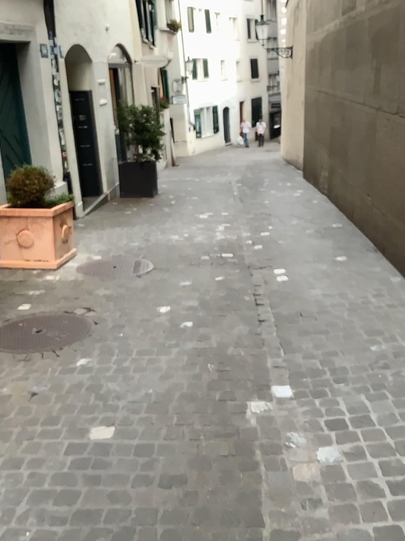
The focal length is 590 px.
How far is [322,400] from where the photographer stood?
2.93m

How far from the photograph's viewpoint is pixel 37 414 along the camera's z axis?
291 cm

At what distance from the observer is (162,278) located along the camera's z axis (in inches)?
196

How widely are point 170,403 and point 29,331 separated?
1.42 m

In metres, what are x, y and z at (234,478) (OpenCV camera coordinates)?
(0.13, 0.81, 2.39)

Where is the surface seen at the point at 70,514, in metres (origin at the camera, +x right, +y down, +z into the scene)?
(-0.48, 0.88, 2.22)

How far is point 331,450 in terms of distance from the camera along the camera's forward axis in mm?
2537

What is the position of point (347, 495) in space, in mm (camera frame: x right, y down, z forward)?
(542, 834, 2270)

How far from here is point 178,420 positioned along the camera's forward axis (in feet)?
9.25

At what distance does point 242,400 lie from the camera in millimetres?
2978

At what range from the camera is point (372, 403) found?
2.86 meters

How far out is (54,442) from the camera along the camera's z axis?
2668 millimetres

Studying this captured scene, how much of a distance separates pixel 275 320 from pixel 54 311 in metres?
1.59

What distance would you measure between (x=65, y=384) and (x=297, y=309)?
1.72m

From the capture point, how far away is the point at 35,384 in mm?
3225
